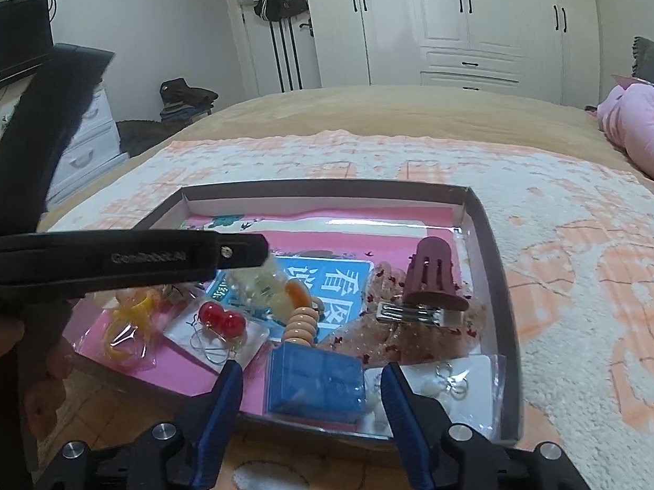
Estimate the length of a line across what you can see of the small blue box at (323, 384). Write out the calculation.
Physical size ≈ 4.4 cm
Edges: (266, 376), (364, 391)
Apparent size = √((364 - 266)² + (391 - 376)²) = 99 px
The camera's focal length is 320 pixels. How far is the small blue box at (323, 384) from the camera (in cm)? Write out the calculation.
Distance = focal length · physical size / apparent size = 320 · 4.4 / 99 = 14.2 cm
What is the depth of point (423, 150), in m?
0.419
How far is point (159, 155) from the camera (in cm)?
65.0
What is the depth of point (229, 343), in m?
0.191
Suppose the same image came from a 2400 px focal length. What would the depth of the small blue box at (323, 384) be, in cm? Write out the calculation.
Distance = focal length · physical size / apparent size = 2400 · 4.4 / 99 = 106.7 cm
